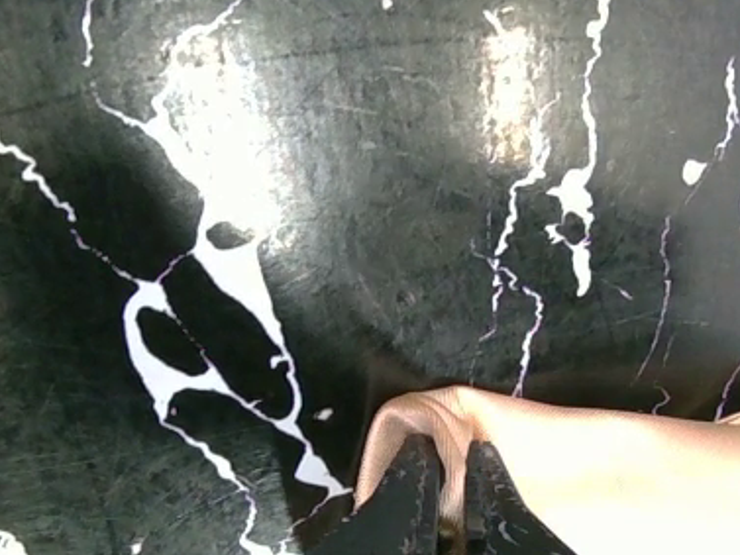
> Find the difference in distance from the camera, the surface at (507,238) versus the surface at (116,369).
2.0 centimeters
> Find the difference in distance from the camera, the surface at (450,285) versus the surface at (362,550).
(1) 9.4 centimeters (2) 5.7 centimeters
2
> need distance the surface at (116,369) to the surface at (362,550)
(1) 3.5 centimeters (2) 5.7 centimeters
2
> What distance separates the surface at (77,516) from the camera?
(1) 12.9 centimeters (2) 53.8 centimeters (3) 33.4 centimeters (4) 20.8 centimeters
1
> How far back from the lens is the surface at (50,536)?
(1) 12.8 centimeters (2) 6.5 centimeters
1
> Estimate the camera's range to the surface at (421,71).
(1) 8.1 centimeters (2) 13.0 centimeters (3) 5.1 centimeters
2
